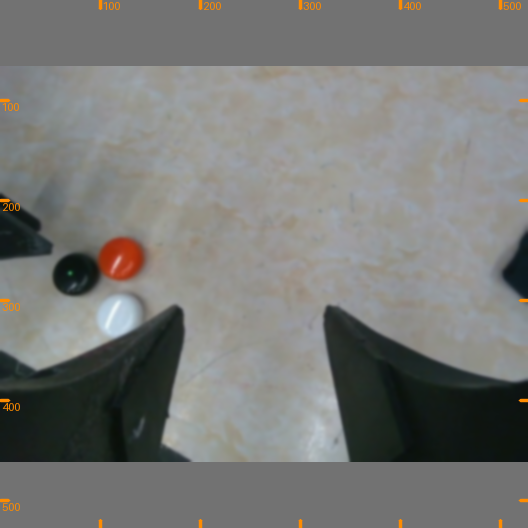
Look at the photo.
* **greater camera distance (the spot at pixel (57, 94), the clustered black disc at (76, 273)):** the spot at pixel (57, 94)
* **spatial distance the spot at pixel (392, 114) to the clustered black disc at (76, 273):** 0.417m
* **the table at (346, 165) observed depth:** 0.387m
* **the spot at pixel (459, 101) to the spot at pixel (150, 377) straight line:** 0.474m
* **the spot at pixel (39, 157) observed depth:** 0.405m
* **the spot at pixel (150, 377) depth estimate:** 0.102m
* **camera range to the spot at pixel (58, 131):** 0.411m
